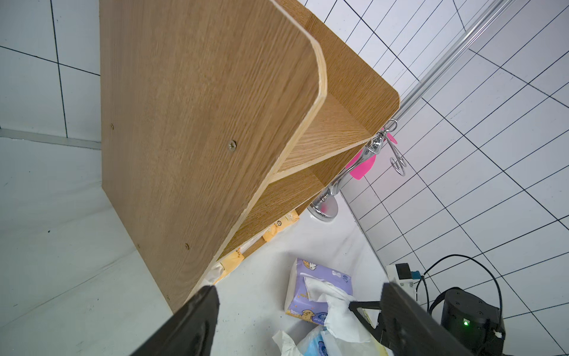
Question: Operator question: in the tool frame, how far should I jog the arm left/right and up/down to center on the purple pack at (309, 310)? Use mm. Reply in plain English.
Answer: The sideways and vertical offset from the gripper's axis to the purple pack at (309, 310) is 34 mm to the right and 311 mm down.

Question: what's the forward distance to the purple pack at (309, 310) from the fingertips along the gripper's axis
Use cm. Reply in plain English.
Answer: For the fingertips to be even with the purple pack at (309, 310), the arm must advance 18.0 cm.

